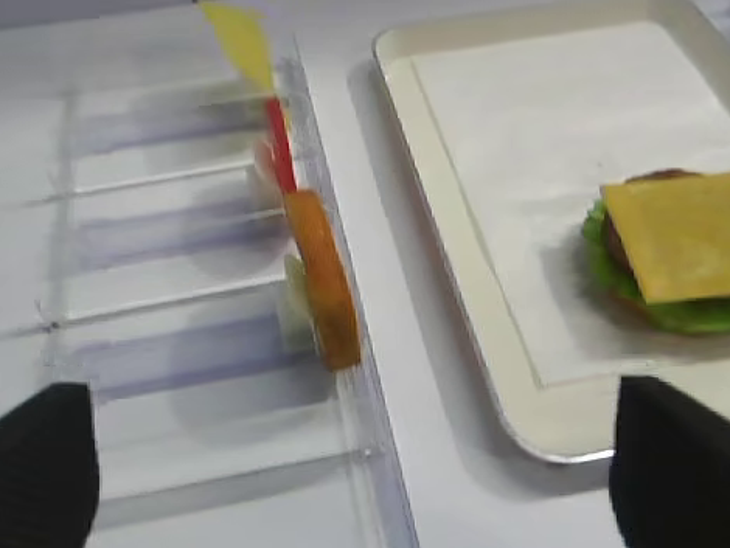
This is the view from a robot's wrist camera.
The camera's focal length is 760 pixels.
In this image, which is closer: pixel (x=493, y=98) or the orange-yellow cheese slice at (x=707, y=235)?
The orange-yellow cheese slice at (x=707, y=235).
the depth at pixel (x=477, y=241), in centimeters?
About 47.8 cm.
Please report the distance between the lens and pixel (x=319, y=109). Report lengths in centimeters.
About 56.1 cm.
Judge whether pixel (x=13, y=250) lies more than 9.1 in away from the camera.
Yes.
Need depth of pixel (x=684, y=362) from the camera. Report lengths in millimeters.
About 420 mm.
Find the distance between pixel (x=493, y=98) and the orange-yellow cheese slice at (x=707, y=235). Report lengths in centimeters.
About 20.1 cm.
